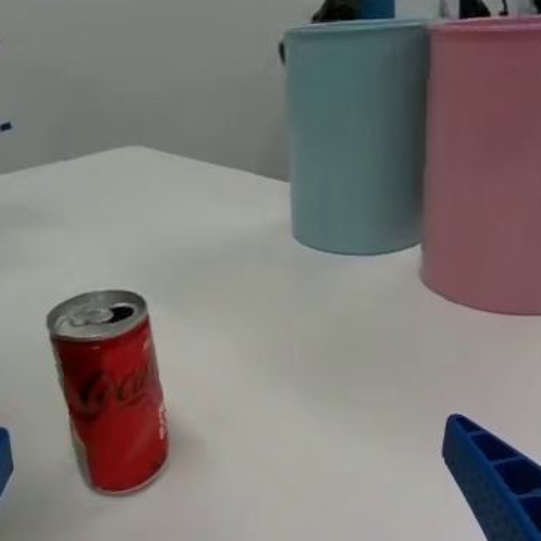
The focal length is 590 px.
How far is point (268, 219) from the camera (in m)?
0.72
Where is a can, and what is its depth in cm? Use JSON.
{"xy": [113, 394], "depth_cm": 29.4}
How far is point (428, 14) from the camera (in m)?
2.46
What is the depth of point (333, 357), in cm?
43.5
